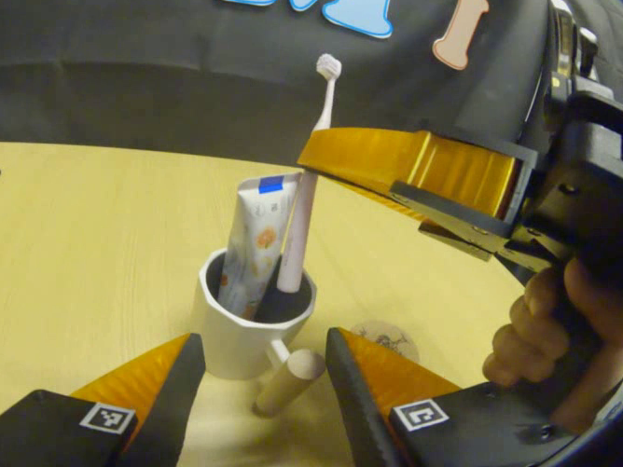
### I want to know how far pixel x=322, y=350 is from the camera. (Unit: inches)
I'd estimate 12.3 inches.

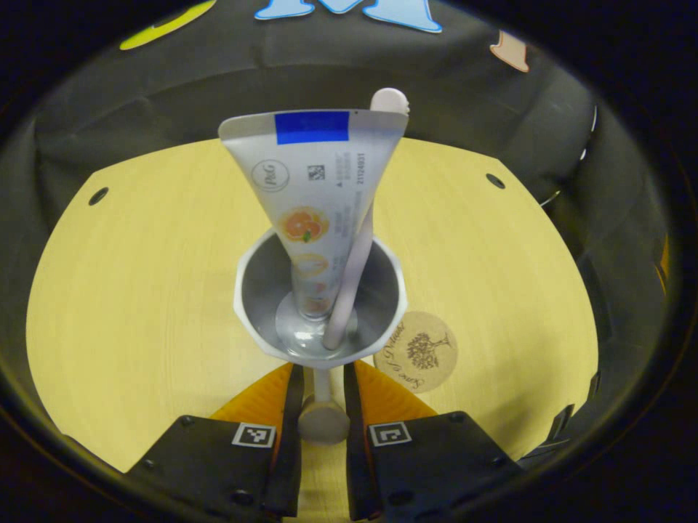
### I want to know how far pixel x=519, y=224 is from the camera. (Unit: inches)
I'd estimate 16.7 inches.

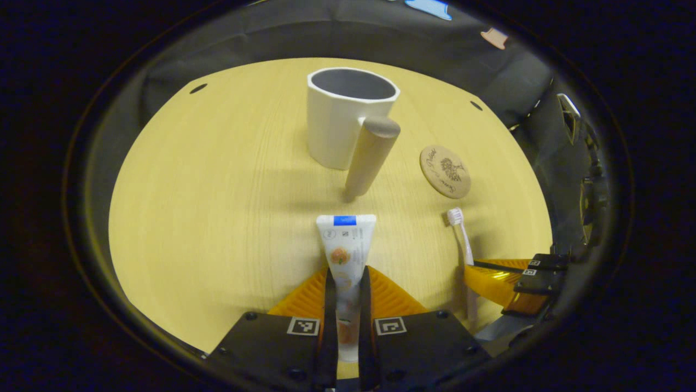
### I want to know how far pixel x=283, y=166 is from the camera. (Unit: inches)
I'd estimate 7.7 inches.

